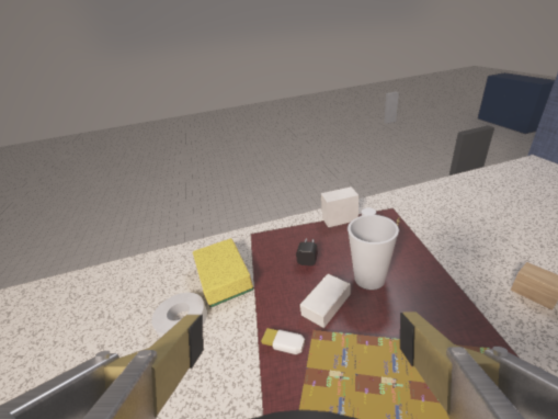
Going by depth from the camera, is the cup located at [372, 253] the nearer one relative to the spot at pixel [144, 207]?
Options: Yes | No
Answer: Yes
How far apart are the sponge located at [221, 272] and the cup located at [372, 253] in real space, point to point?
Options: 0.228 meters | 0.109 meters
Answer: 0.228 meters
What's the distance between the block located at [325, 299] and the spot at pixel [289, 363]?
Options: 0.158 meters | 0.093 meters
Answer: 0.093 meters
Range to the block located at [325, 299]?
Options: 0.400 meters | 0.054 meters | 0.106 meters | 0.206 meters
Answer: 0.400 meters
